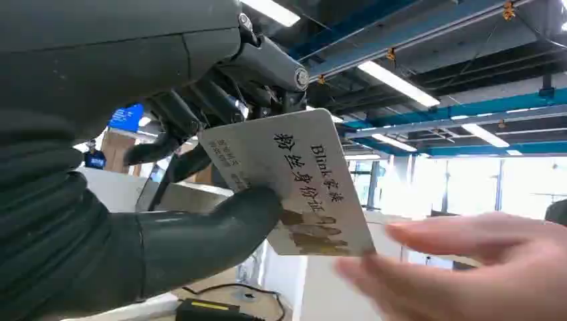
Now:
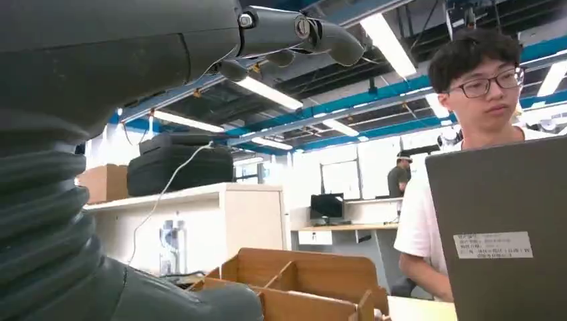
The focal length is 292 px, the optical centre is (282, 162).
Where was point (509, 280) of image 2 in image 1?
out of view
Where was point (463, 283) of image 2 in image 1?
out of view
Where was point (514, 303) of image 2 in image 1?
out of view
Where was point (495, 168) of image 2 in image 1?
out of view
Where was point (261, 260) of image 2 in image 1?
out of view
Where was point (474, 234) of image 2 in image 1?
out of view
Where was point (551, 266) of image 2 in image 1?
out of view
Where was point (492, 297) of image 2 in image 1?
out of view
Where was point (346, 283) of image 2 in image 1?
out of view
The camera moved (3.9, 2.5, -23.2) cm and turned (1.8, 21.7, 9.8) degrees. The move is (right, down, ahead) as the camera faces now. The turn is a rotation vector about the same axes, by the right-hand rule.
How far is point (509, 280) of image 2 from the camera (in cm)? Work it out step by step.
In image 1: out of view, so can't triangulate
Estimated depth: about 29.8 cm
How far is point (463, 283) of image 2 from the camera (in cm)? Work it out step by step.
In image 1: out of view, so can't triangulate
Estimated depth: about 32.3 cm
